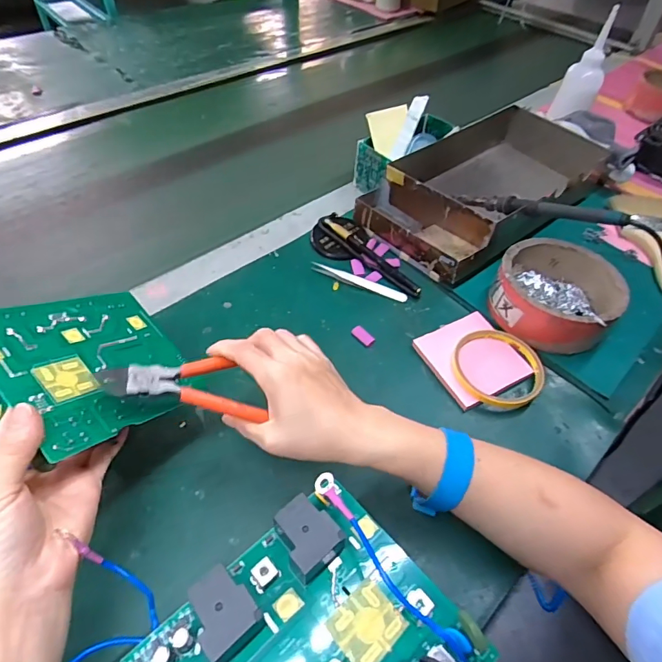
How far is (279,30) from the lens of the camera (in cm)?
128.0

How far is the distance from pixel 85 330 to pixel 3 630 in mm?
184

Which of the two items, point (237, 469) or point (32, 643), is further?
point (237, 469)

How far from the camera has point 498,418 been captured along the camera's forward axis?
1.317ft

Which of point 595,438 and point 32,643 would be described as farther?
point 595,438

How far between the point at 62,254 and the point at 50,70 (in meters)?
0.538

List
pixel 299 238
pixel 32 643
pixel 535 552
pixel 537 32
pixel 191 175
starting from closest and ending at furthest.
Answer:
pixel 32 643, pixel 535 552, pixel 299 238, pixel 191 175, pixel 537 32

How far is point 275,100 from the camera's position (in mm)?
794

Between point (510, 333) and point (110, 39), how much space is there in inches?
39.69

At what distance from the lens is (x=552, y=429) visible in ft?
1.294

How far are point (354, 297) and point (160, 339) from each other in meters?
0.212

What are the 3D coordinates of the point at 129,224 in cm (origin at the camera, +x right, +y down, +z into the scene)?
(-26.0, -13.8, 57.0)

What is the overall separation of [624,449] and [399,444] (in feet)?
4.121

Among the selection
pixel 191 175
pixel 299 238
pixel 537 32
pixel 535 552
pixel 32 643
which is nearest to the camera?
pixel 32 643

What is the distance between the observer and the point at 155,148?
0.702 meters

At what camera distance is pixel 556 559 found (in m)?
0.289

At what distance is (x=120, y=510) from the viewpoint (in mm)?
339

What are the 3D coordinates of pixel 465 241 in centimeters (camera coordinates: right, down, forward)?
(15.3, -10.2, 50.2)

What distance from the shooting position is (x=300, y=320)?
18.39 inches

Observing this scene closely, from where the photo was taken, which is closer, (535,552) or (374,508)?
(535,552)

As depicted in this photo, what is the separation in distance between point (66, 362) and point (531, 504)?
1.060 feet

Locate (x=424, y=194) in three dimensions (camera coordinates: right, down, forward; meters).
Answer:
(0.108, -0.158, 0.512)

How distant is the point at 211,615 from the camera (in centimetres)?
19.5
